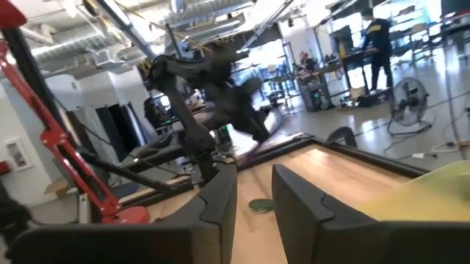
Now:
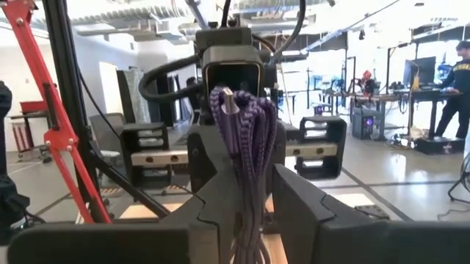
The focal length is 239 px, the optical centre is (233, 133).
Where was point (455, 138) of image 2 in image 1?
[386, 87]
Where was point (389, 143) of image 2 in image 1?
[338, 108]
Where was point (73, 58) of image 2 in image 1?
[42, 79]
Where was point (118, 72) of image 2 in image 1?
[68, 113]
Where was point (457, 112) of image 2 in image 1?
[381, 66]
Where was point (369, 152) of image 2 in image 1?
[323, 120]
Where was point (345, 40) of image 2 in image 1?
[278, 30]
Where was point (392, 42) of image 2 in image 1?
[315, 22]
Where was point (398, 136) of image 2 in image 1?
[343, 99]
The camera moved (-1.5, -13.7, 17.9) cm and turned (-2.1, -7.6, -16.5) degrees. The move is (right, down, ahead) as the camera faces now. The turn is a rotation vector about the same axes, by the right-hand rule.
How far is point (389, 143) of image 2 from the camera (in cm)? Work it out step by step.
Match in image 1: (338, 108)
Lens distortion: small
With the camera's turn undone = (338, 108) rotated by (2.1, 7.6, 16.5) degrees = (383, 135)
Parallax in y = 135 - 143 = -8 px, too small to triangulate
Depth ~ 424.3 cm
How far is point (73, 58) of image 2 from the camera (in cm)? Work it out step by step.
Match in image 1: (42, 79)
Lens distortion: small
With the camera's turn undone = (42, 79) rotated by (2.1, 7.6, 16.5) degrees = (109, 31)
Parallax in x = 109 - 73 = 36 px
Pixels from centre = 109 - 233 = -124 px
Depth = (focal length * move right - pixels from centre * move ahead) / parallax = (239 * (-1.5) - (-124) * 17.9) / 36 = (-358.5 - (-2219.6)) / 36 = 1861.1 / 36 = 51.7 cm
